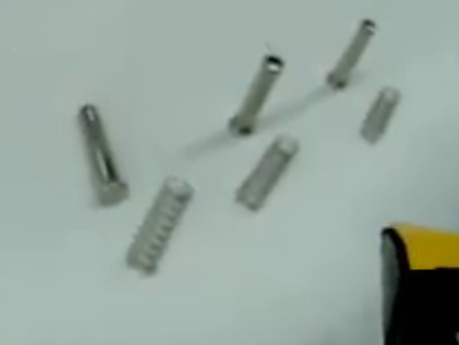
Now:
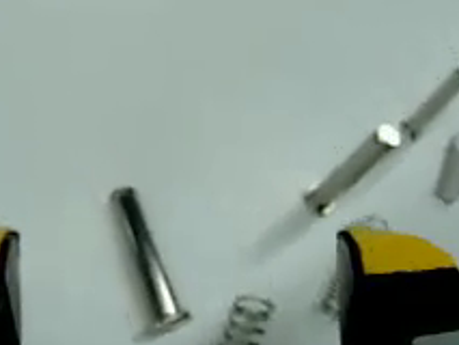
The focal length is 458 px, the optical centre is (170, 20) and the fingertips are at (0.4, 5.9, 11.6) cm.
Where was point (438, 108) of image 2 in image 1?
[355, 60]
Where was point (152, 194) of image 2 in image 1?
[110, 111]
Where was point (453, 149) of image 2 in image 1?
[382, 100]
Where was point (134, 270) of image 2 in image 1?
[90, 158]
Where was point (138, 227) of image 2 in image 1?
[95, 129]
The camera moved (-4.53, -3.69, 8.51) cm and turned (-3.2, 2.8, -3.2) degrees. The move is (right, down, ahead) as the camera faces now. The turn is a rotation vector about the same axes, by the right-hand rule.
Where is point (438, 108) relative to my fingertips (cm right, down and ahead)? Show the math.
Match in image 1: (355, 60)
Lens distortion: too large to triangulate
Depth ≈ 23.7 cm
Right of the camera ≈ 16.0 cm
Down from the camera ≈ 5.3 cm
From the fingertips = (right, down, depth) - fingertips = (16.0, 5.3, 23.7) - (0.4, 5.9, 11.6) = (15.6, -0.6, 12.1) cm
Between the fingers? no
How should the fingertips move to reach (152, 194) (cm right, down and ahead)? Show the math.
Match in image 1: (110, 111)
Lens distortion: small
Without the rotation = (110, 111) rotated by (3.2, -2.8, 3.2) degrees = (83, 81)
Parallax in y = 81 - 194 = -113 px
Pixels from centre = 81 - 20 = 61 px
Depth = (focal length × move down - pixels from centre × move ahead) / parallax = (458 × (-3.69) - 61 × 8.51) / (-113) = (-1690.02 - 519.11) / (-113) = -2209.13 / (-113) = 19.5 cm
Right of the camera ≈ -0.8 cm
Down from the camera ≈ 7.8 cm
From the fingertips = (right, down, depth) - fingertips = (-0.8, 7.8, 19.5) - (0.4, 5.9, 11.6) = (-1.2, 1.9, 7.9) cm
Between the fingers? no
